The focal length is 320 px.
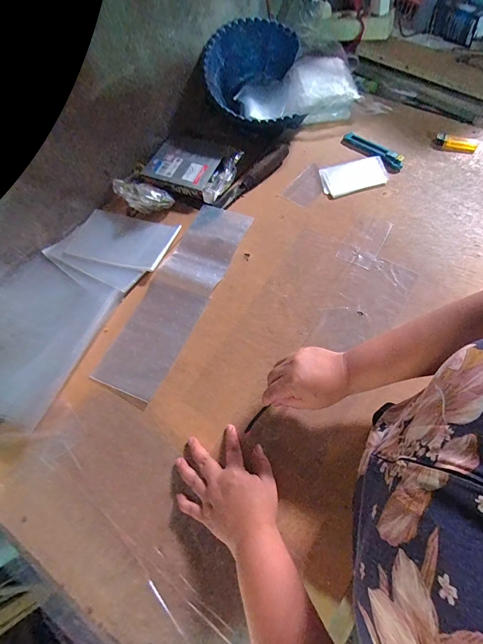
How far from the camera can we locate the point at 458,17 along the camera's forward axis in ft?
2.15

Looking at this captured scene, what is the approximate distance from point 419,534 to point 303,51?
977mm

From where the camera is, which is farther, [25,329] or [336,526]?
[25,329]

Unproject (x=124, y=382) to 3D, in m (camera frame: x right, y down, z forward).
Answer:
(-0.167, 0.094, 0.513)

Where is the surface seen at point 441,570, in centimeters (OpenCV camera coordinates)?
(11.0, 13.6, 15.7)

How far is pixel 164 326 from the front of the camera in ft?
1.79

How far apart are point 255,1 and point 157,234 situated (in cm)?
54.0

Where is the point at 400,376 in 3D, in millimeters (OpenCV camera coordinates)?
(184, 63, 340)

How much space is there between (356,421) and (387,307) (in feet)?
0.62

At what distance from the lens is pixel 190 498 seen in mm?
413

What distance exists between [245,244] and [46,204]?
34.6 cm

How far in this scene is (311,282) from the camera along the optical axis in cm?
53.6

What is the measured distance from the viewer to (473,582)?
144mm

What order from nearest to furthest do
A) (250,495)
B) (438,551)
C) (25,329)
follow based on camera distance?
1. (438,551)
2. (250,495)
3. (25,329)

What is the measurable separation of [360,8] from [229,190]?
52.5cm

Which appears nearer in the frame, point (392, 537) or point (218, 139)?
point (392, 537)

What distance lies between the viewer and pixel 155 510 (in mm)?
424

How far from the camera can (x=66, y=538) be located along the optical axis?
432 millimetres

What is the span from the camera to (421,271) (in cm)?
50.8

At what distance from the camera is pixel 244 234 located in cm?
59.8

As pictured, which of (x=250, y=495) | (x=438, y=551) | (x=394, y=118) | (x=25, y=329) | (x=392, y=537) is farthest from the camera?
(x=394, y=118)

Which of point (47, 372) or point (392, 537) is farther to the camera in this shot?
point (47, 372)

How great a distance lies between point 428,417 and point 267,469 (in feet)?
0.79
